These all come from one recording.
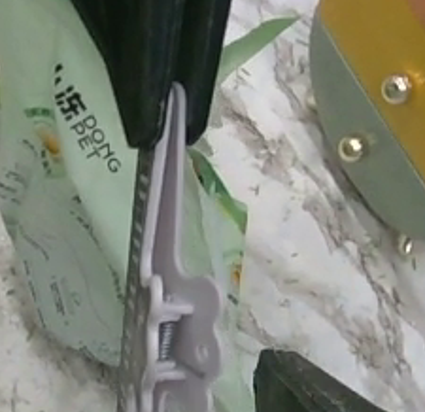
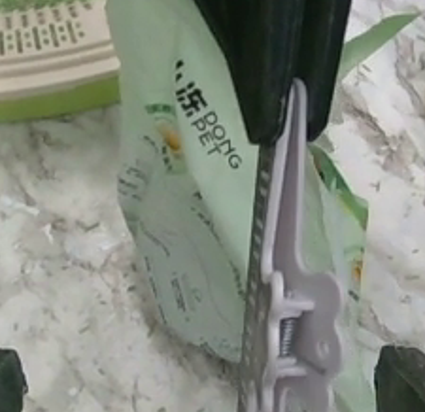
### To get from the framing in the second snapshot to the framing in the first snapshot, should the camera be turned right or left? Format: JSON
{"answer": "right"}

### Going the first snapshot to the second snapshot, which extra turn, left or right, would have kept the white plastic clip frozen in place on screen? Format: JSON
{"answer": "right"}

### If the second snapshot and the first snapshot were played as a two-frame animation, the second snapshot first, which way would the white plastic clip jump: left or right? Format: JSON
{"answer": "left"}

